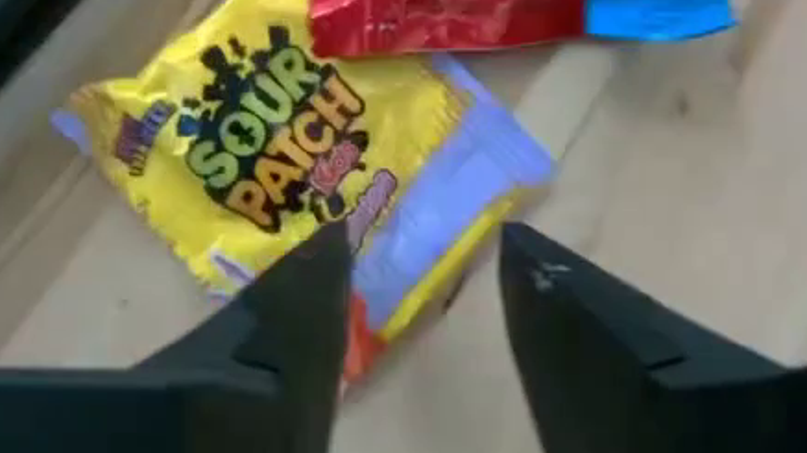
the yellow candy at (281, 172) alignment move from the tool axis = left 3.1cm, up 0.7cm
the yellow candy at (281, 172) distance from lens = 12.9cm
